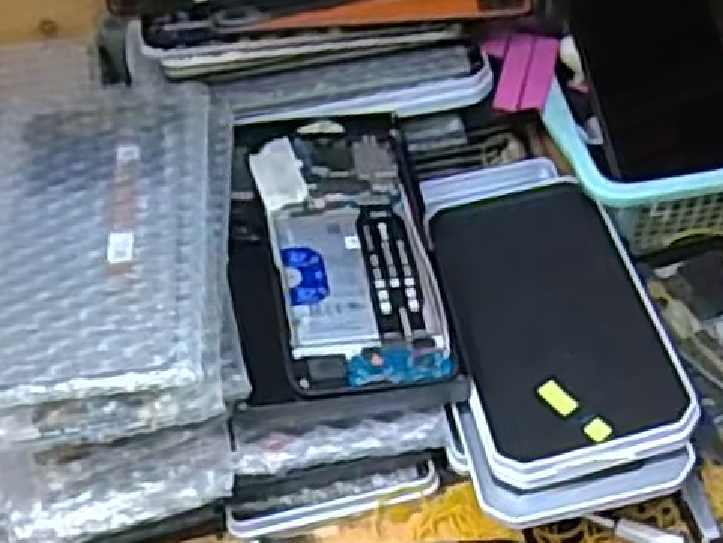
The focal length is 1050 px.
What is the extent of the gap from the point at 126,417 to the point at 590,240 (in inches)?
9.46

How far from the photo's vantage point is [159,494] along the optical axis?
44.8cm

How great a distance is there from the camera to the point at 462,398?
1.544 feet

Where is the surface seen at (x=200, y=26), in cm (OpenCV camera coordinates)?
(-7.4, -11.5, 54.1)

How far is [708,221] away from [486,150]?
0.137 m

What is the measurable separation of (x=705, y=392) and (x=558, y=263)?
0.098 m

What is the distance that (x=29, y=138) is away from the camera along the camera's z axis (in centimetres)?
50.3

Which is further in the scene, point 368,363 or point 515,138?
point 515,138

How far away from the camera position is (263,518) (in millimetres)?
493

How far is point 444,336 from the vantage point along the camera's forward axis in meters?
0.478

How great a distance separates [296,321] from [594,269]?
0.147 m

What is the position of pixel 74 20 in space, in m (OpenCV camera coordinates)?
(-0.148, -0.130, 0.613)

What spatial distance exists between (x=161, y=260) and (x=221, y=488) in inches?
3.80

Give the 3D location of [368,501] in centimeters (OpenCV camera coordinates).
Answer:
(0.3, 10.8, 48.9)

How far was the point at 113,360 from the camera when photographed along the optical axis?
1.358 feet

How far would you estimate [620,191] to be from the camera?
1.693 feet

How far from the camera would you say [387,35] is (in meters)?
0.553

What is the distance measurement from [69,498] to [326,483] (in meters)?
0.111

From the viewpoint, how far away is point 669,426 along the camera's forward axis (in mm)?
434
